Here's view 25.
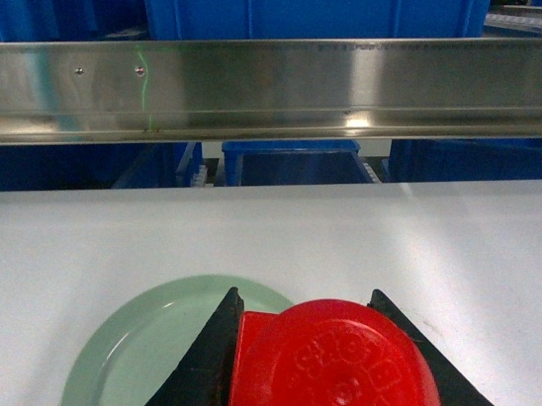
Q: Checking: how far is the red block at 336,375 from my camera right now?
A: 62 mm
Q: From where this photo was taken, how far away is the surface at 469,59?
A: 377 mm
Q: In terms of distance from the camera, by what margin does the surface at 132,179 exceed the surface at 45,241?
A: 234 mm
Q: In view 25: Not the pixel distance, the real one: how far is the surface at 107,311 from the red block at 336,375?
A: 319 mm
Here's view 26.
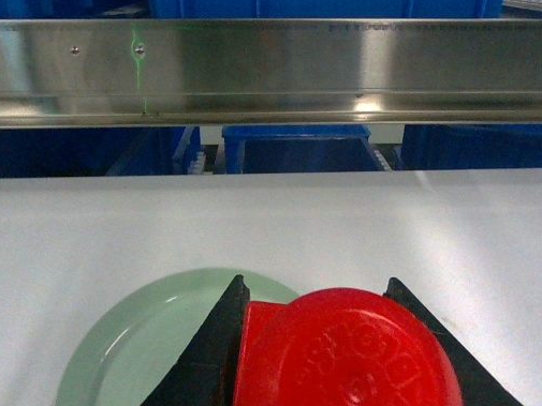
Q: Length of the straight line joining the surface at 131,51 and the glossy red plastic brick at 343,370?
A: 367 mm
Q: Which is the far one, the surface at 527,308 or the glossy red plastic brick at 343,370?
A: the surface at 527,308
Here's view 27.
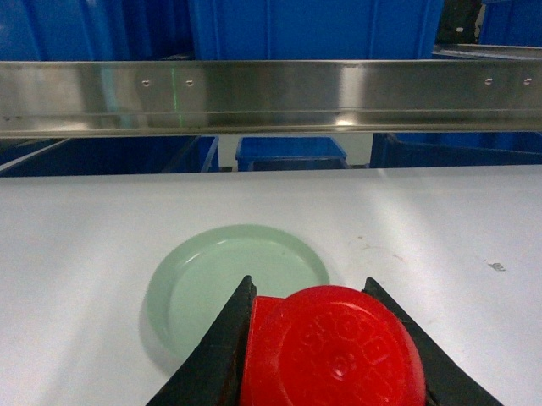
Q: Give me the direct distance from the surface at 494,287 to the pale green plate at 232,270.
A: 285 mm
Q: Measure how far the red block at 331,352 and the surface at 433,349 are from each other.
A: 21 mm
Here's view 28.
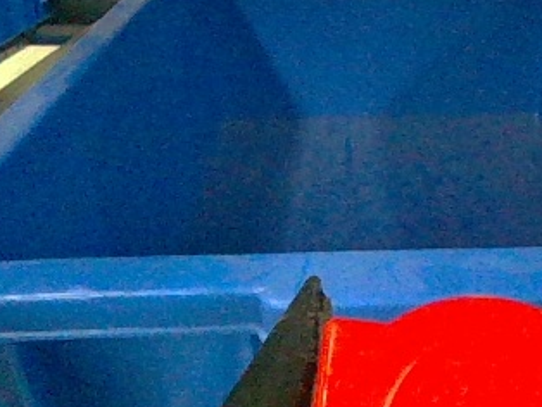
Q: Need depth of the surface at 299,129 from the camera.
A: 636 mm
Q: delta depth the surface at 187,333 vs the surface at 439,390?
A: 140 mm
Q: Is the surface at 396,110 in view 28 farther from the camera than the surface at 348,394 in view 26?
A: yes
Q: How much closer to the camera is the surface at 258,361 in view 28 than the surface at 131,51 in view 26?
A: 288 mm
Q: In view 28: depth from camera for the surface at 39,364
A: 210 mm
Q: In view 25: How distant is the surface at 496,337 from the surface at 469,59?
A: 251 mm
